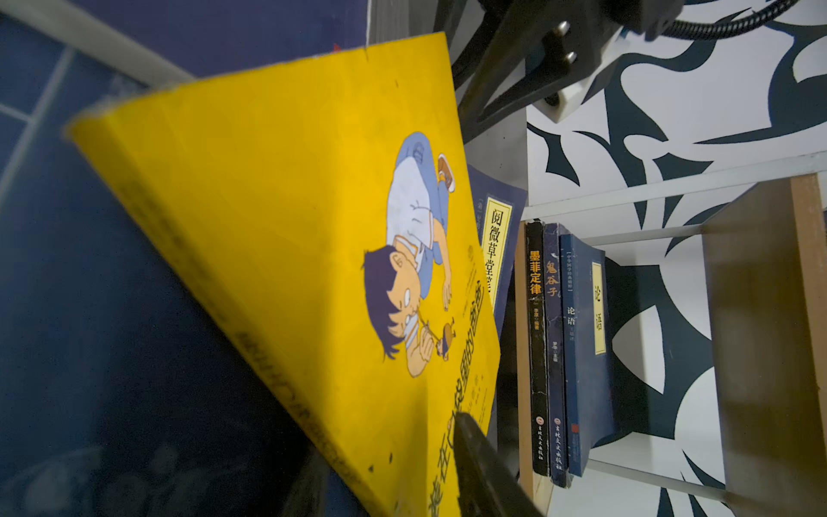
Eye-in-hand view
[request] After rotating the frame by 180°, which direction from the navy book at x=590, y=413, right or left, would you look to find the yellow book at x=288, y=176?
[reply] right
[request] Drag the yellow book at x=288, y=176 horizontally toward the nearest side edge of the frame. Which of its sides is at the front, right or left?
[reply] left
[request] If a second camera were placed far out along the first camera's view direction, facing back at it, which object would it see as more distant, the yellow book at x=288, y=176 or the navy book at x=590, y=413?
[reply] the yellow book
